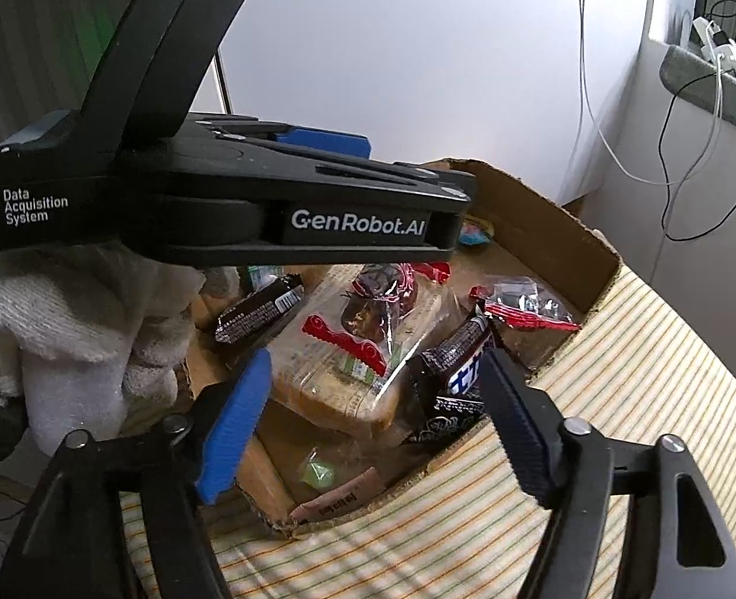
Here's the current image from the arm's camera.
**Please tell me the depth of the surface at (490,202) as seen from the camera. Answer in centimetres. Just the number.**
28.9

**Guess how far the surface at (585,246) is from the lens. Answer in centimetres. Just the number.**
22.3

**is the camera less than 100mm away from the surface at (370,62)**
no

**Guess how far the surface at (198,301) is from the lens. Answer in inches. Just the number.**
8.8

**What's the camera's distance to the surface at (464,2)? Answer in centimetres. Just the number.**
22.2

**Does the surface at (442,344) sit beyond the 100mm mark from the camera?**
yes

